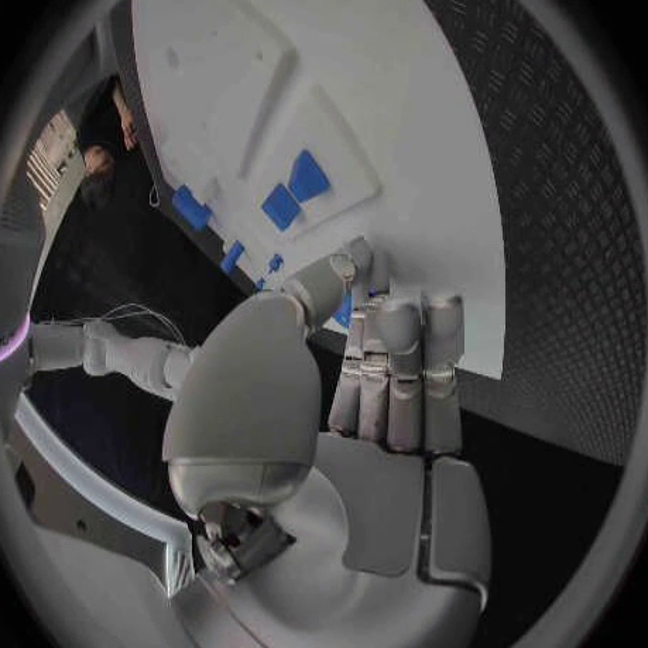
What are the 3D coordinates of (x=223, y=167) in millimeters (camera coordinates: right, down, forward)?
(-90, -114, 138)

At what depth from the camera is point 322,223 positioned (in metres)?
0.138

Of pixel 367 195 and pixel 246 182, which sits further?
pixel 246 182

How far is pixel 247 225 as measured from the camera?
211mm

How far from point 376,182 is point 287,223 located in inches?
2.44

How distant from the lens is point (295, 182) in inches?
3.33

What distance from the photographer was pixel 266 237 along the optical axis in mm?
210

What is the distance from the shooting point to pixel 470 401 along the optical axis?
0.207 m

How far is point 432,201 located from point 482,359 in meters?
0.127

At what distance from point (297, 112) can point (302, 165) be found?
22 millimetres

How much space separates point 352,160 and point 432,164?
0.036m

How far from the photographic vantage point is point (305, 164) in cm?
8.4

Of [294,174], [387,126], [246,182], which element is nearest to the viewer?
[387,126]

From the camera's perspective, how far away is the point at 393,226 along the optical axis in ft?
0.339

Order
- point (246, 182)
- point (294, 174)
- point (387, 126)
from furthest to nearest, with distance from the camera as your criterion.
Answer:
point (246, 182), point (294, 174), point (387, 126)

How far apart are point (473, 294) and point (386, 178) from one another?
7.8 centimetres

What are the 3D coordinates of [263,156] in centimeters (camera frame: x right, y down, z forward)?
(-4.3, -9.5, 11.3)

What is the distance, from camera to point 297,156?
0.296ft

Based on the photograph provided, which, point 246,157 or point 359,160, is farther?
point 246,157

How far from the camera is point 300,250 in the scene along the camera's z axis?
19.0 centimetres

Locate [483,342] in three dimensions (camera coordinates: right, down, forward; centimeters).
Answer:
(12.5, 1.1, 12.0)

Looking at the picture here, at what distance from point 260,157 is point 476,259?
0.489ft

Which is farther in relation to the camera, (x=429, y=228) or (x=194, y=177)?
(x=194, y=177)
